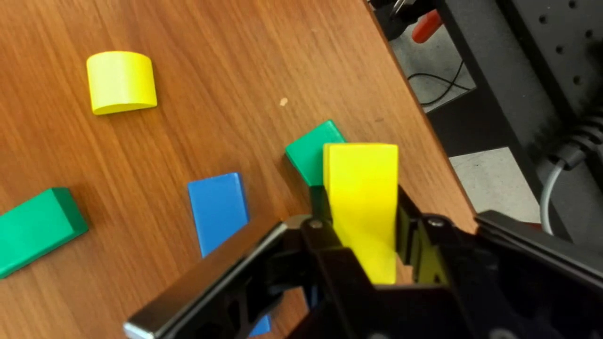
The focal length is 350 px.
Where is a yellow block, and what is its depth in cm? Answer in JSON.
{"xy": [120, 69], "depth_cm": 19.3}
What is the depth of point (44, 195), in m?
0.186
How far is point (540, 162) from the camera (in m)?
0.268
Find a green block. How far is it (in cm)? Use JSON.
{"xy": [44, 222], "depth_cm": 18.5}
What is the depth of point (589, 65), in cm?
26.1
